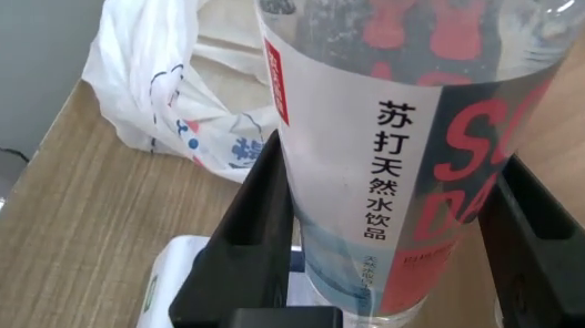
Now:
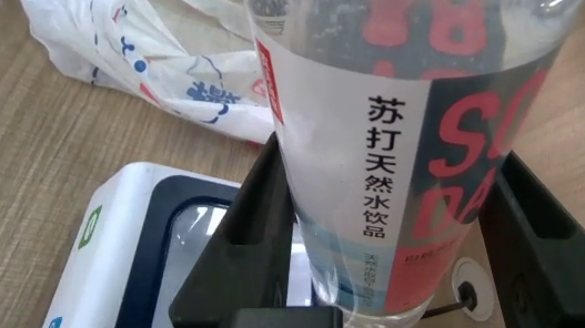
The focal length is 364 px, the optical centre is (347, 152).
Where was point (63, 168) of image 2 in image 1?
[132, 232]
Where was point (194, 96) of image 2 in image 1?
[238, 153]
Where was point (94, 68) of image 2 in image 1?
[152, 138]
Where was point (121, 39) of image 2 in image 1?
[175, 120]
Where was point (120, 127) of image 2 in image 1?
[176, 189]
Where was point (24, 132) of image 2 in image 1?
[100, 202]
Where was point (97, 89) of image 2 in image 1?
[155, 156]
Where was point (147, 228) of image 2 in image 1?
hidden
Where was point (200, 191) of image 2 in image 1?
hidden
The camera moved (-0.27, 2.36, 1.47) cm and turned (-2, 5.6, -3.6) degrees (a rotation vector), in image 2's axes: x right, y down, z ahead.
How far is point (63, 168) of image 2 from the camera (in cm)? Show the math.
In image 1: (132, 232)
Lens distortion: small
Corrected for the turn = (132, 232) rotated by (2, -5.6, 3.6) degrees = (78, 208)
Shift in y = 208 - 168 = 40 px
Pixels from centre = 208 - 152 = 56 px
Depth = (focal length * move down - pixels from centre * move ahead) / shift = (364 * 2.36 - 56 * 1.47) / 40 = (859.04 - 82.32) / 40 = 776.72 / 40 = 19.4 cm
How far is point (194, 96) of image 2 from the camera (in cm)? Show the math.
In image 1: (238, 153)
Lens distortion: small
Corrected for the turn = (238, 153) rotated by (2, -5.6, 3.6) degrees = (198, 132)
Shift in y = 132 - 96 = 36 px
Pixels from centre = 132 - 152 = -20 px
Depth = (focal length * move down - pixels from centre * move ahead) / shift = (364 * 2.36 - (-20) * 1.47) / 36 = (859.04 - (-29.4)) / 36 = 888.44 / 36 = 24.7 cm
